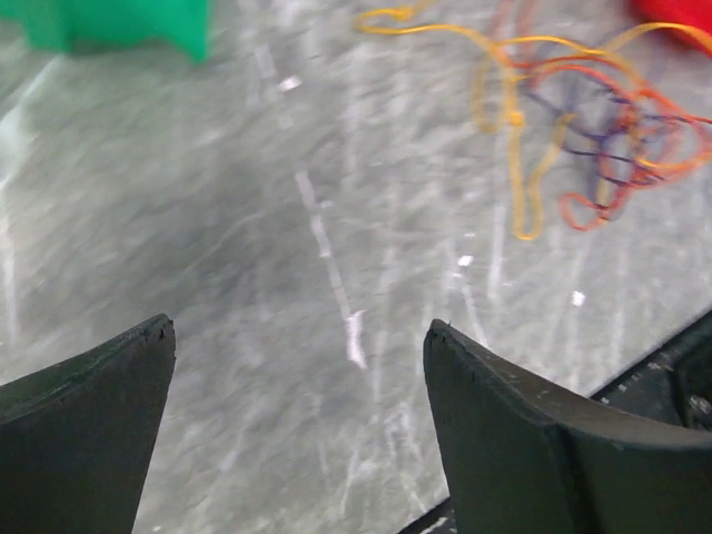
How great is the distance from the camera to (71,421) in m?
0.08

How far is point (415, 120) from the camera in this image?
0.27 meters

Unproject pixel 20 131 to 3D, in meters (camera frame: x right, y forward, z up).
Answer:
(-0.131, 0.177, 0.053)

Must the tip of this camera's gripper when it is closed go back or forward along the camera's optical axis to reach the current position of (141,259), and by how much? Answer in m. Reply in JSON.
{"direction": "forward", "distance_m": 0.054}

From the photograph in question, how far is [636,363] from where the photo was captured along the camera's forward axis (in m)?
0.39

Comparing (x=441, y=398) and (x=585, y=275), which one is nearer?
(x=441, y=398)

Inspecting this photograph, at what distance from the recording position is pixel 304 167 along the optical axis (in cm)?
23.7

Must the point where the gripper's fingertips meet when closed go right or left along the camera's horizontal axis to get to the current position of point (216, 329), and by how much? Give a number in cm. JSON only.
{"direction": "left", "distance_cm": 4.7}

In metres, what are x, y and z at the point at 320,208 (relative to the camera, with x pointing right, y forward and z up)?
(-0.018, 0.243, 0.030)

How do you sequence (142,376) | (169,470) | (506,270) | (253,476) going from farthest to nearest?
(506,270)
(253,476)
(169,470)
(142,376)

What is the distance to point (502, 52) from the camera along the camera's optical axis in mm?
298

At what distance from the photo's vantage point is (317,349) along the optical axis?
247 millimetres

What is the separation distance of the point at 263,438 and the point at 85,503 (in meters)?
0.15

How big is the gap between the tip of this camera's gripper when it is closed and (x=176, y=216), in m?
0.10

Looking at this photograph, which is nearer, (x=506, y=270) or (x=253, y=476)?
(x=253, y=476)

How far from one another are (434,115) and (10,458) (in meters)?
0.26

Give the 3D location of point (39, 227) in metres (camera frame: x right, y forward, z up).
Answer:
(-0.127, 0.182, 0.016)

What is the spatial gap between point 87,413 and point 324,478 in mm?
188

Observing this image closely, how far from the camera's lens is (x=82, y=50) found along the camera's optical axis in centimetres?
18.6

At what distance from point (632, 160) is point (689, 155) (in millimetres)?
73

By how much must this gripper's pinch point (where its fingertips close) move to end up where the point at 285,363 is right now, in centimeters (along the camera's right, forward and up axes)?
(-1.8, 9.0, -3.0)

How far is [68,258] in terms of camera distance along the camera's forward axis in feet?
0.61

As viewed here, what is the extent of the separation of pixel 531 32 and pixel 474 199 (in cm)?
11.5

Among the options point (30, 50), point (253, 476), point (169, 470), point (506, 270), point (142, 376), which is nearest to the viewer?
point (142, 376)

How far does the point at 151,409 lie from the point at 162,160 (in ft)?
0.39

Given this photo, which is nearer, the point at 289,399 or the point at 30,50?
the point at 30,50

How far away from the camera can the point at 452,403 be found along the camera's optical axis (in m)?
0.12
